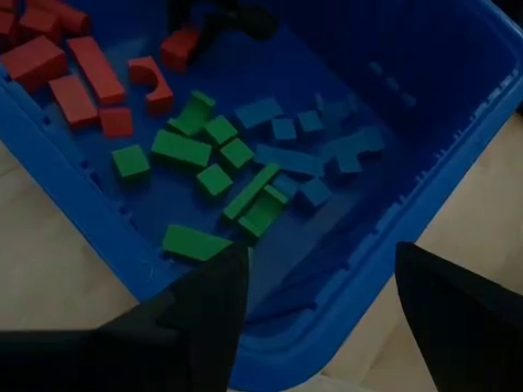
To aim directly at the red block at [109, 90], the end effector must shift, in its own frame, up.
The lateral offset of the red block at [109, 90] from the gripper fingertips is 8.5 in to the left.
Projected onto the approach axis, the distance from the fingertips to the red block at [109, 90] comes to 12.4 in.
